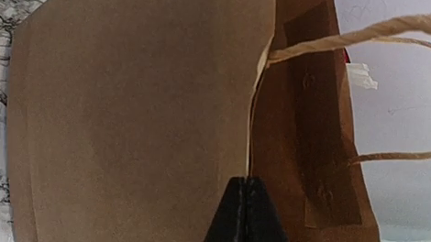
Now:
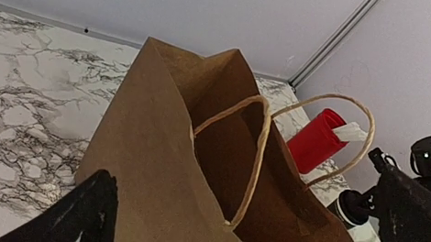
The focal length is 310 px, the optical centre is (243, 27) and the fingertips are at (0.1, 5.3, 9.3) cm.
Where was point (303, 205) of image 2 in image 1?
[328, 183]
